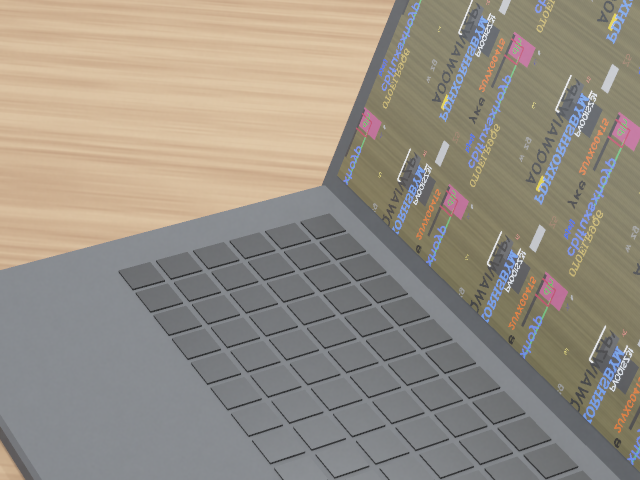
Question: Which one is deeper in the image, the surface at x=104, y=399 or the surface at x=306, y=63?
Answer: The surface at x=306, y=63.

Question: What's the distance between the surface at x=551, y=463 and the surface at x=165, y=235?
Answer: Approximately 0.229 m.

Question: The surface at x=165, y=235 vs the surface at x=551, y=463: is the first one nearer the camera? Write 1 for yes and 0 for no.
Answer: 0

Question: Quick one: depth of the surface at x=395, y=471?
Answer: Approximately 0.755 m.

Question: Can you tell how far the surface at x=255, y=344 is from the camera?
Answer: Approximately 0.821 m.

Question: Could you estimate how far the surface at x=471, y=57 is from the camera?
Answer: Approximately 0.848 m.

